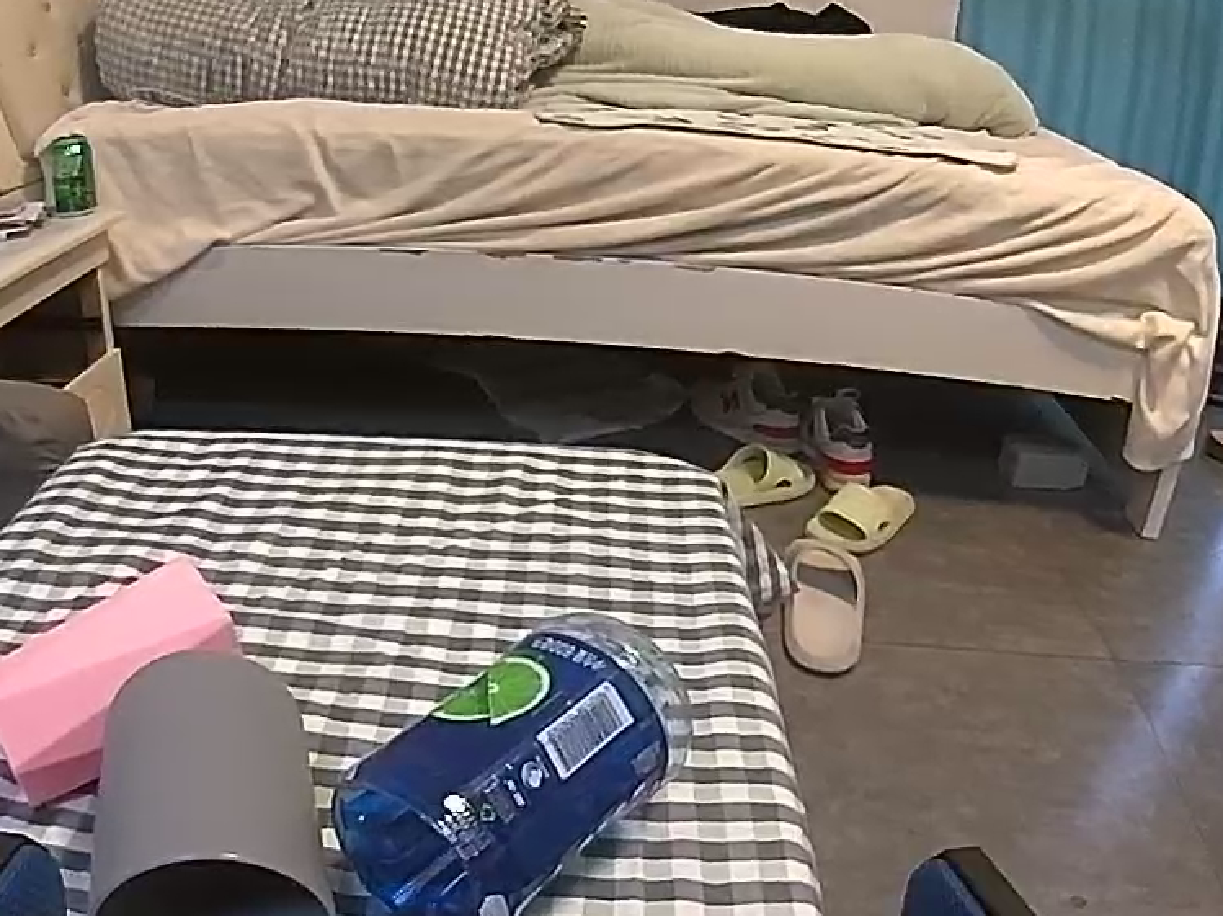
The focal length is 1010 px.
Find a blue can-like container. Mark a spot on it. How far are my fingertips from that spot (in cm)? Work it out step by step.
Where the fingertips would meet: at (495, 832), depth ≈ 12.9 cm
Blue can-like container: at (458, 817), depth ≈ 26.8 cm
Forward = object depth - fingertip depth = 26.8 - 12.9 = 13.9 cm
Right of the fingertips ≈ -0.9 cm
Down from the fingertips ≈ 3.5 cm
Straight-line distance = √(forward² + right² + down²) = √(13.9² + (-0.9)² + 3.5²) = 14.4 cm
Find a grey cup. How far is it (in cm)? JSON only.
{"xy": [213, 890], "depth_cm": 30.0}
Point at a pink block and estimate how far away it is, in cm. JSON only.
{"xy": [41, 699], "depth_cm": 32.1}
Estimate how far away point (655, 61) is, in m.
1.784
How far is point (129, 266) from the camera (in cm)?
149.8
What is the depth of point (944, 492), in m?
1.672
